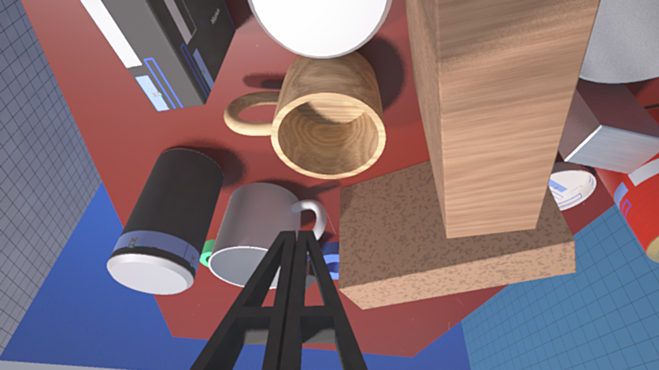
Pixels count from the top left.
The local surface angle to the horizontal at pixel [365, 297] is 0°.
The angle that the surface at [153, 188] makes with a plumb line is 0°.
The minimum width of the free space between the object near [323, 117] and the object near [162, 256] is 85 millimetres.
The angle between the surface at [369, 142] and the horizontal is 89°.
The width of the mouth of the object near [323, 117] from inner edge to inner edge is 70 millimetres.
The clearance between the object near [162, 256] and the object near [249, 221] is 12 millimetres.
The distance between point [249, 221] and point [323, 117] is 124 millimetres.
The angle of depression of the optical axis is 41°.
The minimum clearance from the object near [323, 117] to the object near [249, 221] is 75 millimetres.
